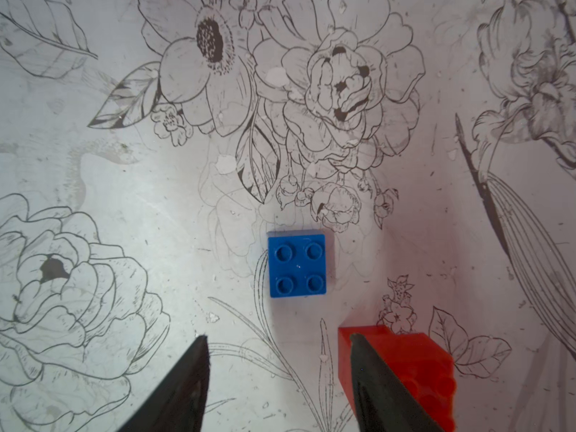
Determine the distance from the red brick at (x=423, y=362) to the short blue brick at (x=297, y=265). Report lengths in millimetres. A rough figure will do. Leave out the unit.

69

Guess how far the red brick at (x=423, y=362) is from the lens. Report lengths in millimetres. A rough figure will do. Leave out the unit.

110

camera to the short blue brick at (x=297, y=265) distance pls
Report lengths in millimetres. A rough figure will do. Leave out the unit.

132

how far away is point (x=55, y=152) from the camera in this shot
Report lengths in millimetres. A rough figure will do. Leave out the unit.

131

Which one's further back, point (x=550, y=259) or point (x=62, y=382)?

point (x=550, y=259)

